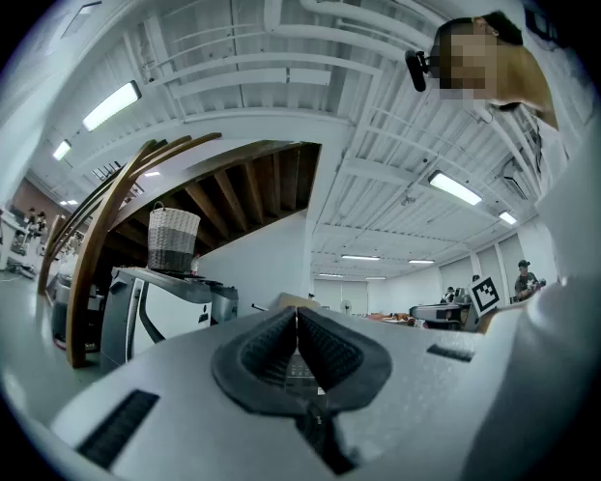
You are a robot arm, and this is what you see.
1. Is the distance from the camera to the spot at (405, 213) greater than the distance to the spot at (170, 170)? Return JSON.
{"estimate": true}
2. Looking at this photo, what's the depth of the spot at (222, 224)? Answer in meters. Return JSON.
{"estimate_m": 1.77}
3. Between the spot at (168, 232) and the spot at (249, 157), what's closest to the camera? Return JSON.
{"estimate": "spot at (168, 232)"}
